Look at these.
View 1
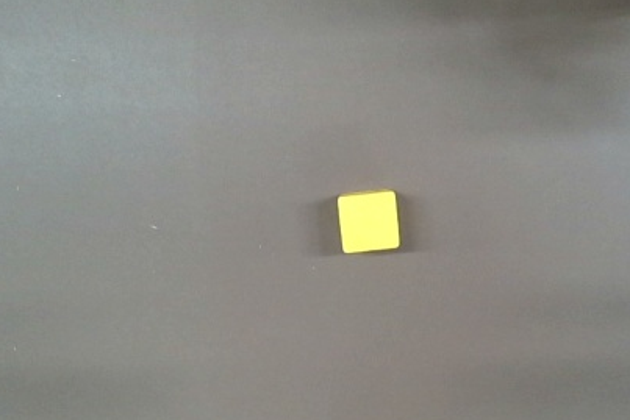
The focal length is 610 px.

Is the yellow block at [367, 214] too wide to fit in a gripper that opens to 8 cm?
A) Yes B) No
B) No
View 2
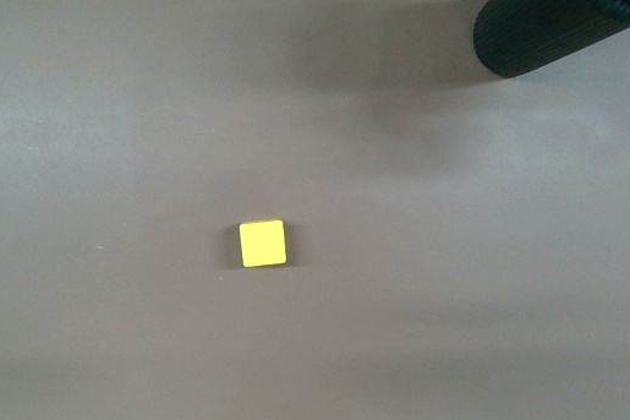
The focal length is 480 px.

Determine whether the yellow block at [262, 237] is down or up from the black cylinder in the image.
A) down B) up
A) down
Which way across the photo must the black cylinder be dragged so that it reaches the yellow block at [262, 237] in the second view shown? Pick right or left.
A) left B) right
A) left
